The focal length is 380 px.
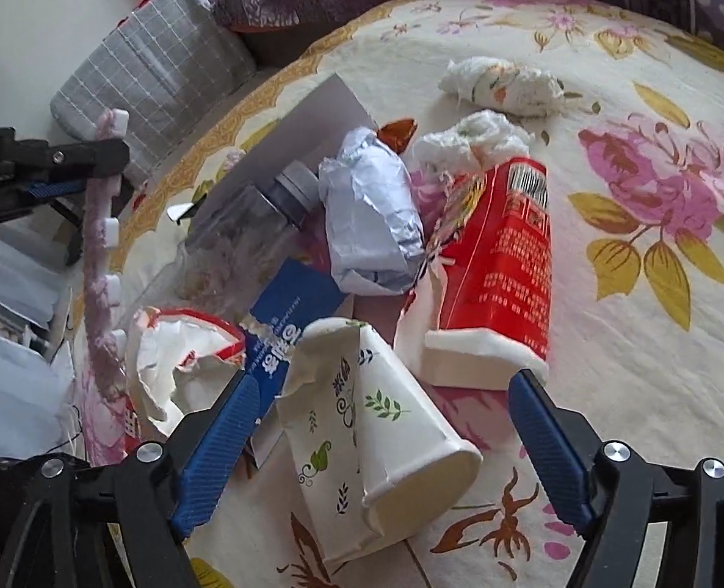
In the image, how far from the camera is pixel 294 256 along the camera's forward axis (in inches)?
9.12

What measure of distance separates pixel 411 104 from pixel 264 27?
0.95 m

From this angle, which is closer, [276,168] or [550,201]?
[550,201]

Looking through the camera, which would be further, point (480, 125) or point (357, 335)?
point (480, 125)

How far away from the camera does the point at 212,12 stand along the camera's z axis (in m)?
0.99

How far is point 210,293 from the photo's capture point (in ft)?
0.85

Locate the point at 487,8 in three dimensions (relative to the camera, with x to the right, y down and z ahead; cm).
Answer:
(12.4, -29.3, 28.9)

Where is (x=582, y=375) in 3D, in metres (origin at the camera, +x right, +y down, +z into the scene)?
(0.090, 0.035, 0.134)

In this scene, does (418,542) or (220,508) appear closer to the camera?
(418,542)

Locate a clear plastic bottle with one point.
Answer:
(246, 229)

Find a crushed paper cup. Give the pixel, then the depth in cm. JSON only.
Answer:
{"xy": [386, 430], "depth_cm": 10.0}

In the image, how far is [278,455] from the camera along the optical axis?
179mm

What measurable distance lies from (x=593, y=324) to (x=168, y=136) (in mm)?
1443

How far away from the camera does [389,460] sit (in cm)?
9.4

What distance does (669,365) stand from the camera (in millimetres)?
115

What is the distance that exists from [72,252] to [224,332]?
65.83 inches

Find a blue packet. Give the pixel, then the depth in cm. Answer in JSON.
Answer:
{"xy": [289, 320], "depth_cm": 19.3}

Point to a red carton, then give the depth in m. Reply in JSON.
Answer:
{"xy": [499, 271], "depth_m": 0.129}

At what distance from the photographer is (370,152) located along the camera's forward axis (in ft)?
0.60

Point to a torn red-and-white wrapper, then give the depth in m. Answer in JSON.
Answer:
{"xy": [173, 363], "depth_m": 0.153}

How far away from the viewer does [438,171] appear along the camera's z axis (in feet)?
0.61
